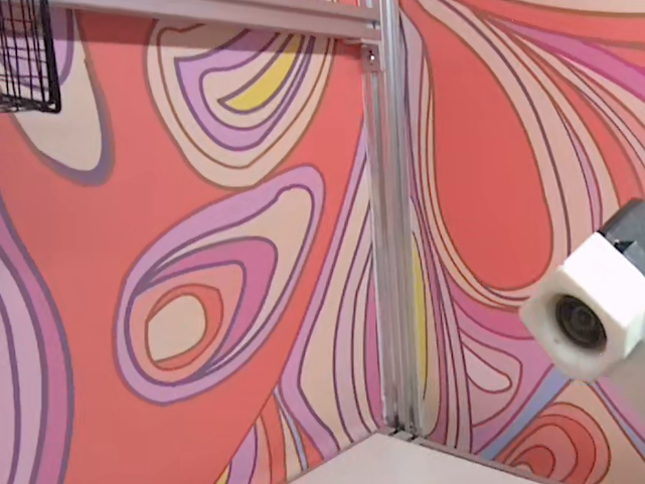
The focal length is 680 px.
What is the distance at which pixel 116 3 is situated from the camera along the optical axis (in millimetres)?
639

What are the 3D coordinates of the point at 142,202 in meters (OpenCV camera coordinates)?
(-0.142, -0.028, 0.698)

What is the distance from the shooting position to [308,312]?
81.9 cm

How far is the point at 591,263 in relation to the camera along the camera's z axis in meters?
0.180

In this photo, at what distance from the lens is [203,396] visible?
74.5 centimetres

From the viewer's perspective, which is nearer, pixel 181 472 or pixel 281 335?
pixel 181 472

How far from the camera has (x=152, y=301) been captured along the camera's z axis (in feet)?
2.325

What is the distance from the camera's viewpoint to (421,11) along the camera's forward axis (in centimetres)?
79.4

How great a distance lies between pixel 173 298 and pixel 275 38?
262 mm

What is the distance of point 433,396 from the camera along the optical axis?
886mm

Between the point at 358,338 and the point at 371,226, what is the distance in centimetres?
13.0

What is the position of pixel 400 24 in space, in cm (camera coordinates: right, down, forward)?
(9.5, -23.0, 81.9)

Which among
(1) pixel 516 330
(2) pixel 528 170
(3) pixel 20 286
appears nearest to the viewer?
(3) pixel 20 286

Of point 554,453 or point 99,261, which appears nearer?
point 99,261

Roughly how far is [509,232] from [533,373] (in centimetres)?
15.7

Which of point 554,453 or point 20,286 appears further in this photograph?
point 554,453

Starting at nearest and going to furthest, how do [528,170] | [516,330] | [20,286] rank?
1. [20,286]
2. [528,170]
3. [516,330]

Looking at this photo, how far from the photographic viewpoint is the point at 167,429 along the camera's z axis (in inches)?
28.40

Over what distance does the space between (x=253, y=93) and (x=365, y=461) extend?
384 mm

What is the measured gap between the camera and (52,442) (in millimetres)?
661

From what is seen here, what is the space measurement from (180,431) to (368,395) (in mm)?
243

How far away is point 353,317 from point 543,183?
0.289m

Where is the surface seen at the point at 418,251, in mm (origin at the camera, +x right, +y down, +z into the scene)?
(119, 10, 861)
